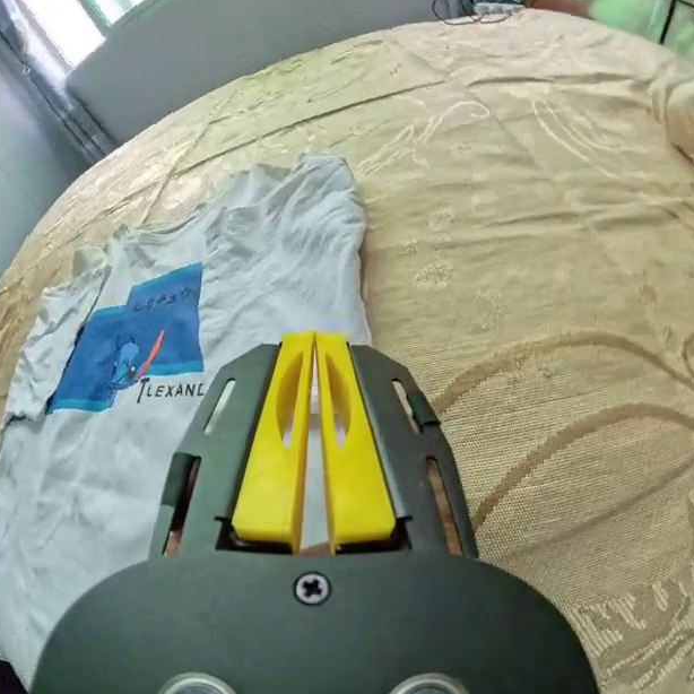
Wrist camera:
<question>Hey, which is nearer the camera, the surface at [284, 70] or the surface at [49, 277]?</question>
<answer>The surface at [49, 277].</answer>
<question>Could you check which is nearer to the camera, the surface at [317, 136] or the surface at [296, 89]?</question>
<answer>The surface at [317, 136].</answer>
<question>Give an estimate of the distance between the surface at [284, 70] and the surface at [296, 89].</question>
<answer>18.6 in.</answer>
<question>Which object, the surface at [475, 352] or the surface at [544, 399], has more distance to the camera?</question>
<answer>The surface at [475, 352].</answer>
